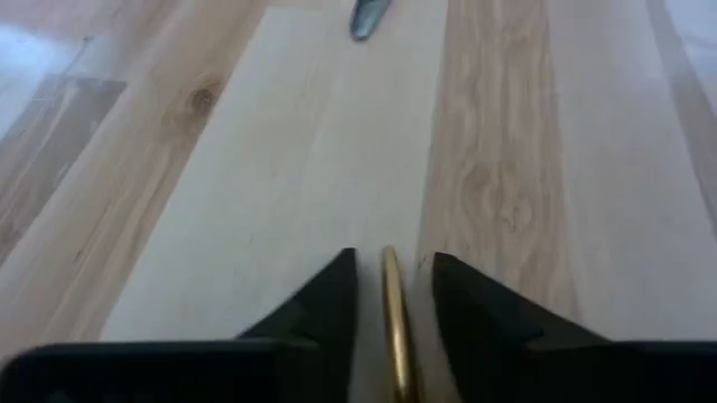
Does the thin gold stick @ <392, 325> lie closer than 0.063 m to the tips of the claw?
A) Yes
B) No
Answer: A) Yes
